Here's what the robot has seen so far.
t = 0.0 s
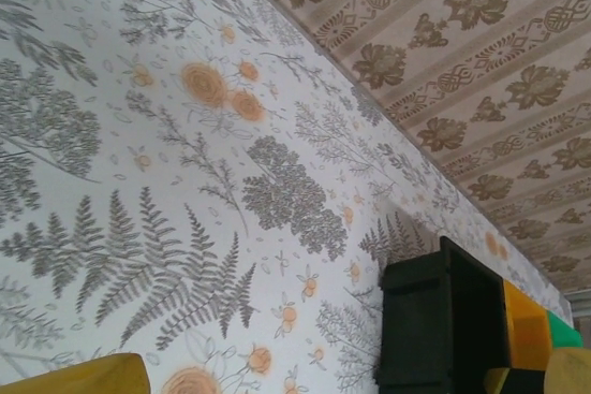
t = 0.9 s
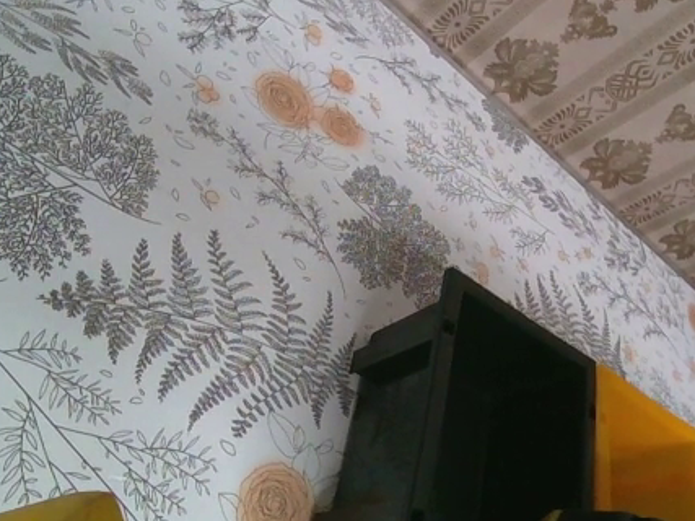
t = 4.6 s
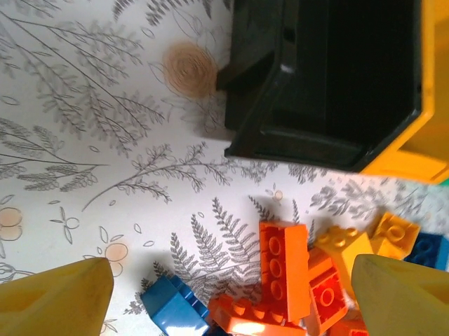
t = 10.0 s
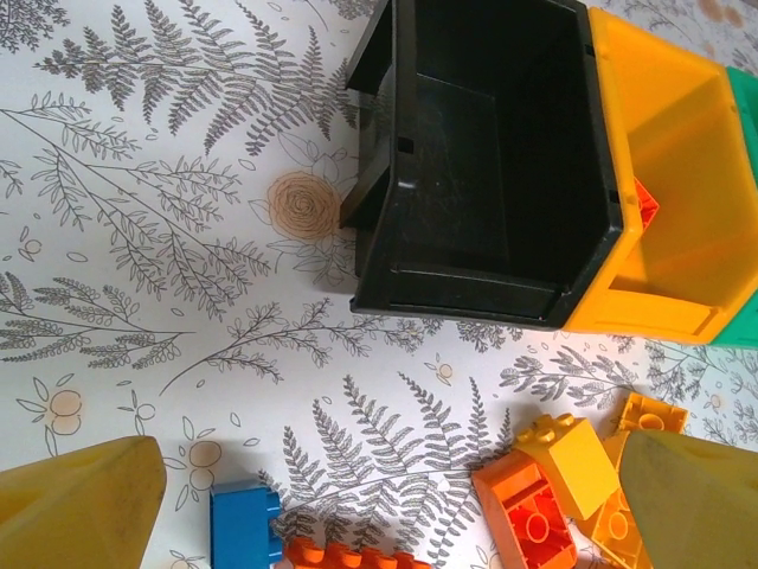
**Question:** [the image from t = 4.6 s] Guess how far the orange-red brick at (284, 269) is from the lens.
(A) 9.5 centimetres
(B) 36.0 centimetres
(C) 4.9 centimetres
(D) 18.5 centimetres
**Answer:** D

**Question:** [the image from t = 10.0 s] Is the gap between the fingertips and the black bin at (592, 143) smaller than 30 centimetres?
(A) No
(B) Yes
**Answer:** B

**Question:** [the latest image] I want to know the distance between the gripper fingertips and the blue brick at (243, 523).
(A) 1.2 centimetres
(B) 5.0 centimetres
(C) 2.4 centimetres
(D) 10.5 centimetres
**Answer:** D

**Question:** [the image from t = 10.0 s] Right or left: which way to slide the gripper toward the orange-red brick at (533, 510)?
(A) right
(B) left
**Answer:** A

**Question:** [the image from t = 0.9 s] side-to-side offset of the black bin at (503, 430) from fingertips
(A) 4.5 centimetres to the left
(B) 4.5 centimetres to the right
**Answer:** B

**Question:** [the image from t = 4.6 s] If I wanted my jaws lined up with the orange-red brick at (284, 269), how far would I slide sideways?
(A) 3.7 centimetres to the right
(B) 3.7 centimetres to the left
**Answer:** A

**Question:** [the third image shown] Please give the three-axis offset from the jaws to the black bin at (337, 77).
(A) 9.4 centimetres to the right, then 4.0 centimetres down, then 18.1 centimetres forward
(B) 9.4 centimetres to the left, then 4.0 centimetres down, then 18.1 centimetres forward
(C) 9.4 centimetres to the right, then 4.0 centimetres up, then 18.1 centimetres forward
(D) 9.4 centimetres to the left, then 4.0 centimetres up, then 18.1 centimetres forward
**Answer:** C

